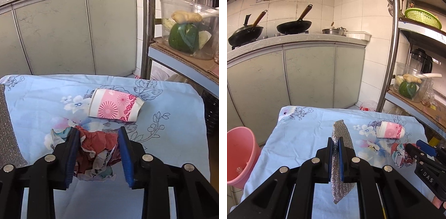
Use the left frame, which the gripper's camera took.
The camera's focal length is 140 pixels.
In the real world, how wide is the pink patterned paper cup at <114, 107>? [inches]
1.8 in

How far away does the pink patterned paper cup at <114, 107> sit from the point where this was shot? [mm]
222 mm

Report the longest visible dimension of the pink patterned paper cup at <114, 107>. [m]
0.082 m

